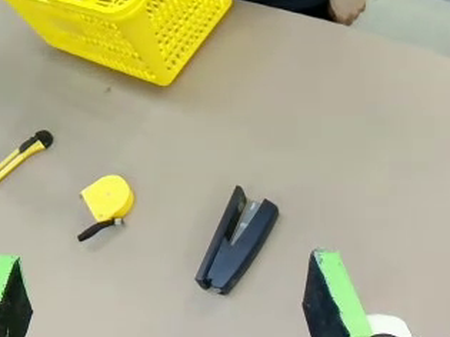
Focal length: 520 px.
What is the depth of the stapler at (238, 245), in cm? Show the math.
Real span ≈ 5.1 cm
Endpoints: (214, 235), (257, 254)
Span in the image = √((257 − 214)² + (254 − 235)²) = 47 px
Distance from the camera = focal length × real span / span in the image = 520 × 5.1 / 47 = 56.4 cm
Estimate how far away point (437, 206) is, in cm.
50.6
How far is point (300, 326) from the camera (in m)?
0.48
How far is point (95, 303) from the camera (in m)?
0.58
